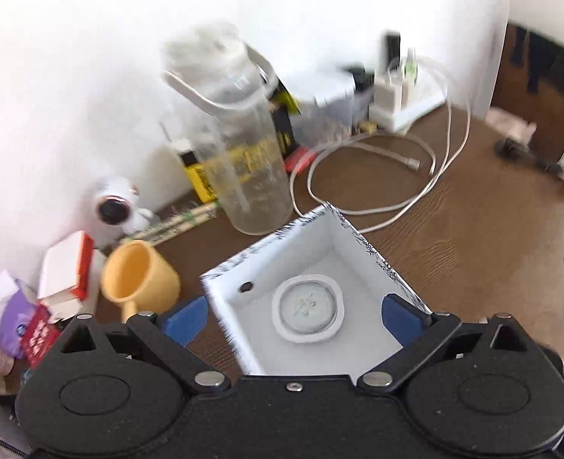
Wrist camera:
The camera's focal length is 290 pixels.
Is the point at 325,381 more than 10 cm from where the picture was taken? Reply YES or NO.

NO.

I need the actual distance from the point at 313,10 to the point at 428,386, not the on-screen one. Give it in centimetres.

Roughly 50.6 cm in a straight line.

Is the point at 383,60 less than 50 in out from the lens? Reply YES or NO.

YES.

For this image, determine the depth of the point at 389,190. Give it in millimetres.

Roughly 414 mm.

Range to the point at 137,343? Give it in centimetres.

I'd estimate 7.8 cm.

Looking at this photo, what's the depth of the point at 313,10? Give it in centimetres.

About 36.7 cm.

